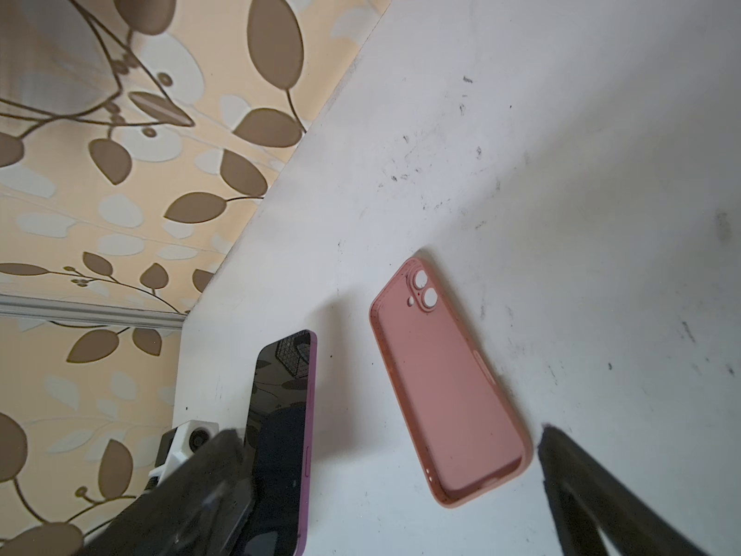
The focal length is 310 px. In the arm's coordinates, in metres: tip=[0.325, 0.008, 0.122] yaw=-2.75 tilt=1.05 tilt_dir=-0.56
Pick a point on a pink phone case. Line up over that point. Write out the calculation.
Pink phone case: at (472, 441)
Where the gripper would land: (536, 422)
Offset right in the picture ≈ -0.040 m
Offset up in the picture ≈ -0.013 m
Picture right, in the arm's axes = (cos(yaw), sin(yaw)) = (cos(-2.75), sin(-2.75)) = (-0.924, -0.382)
Picture up, in the arm's axes = (-sin(yaw), cos(yaw)) = (0.382, -0.924)
Move = offset right · picture right + offset up · picture up = -0.040 · (-0.924, -0.382) + (-0.013) · (0.382, -0.924) = (0.032, 0.027) m
Goal = tip + move = (0.325, 0.008) + (0.032, 0.027) = (0.357, 0.035) m
Distance to move = √(0.032² + 0.027²) = 0.042 m
Lined up before the move (within 0.02 m)? 0.042 ≥ 0.02, so no
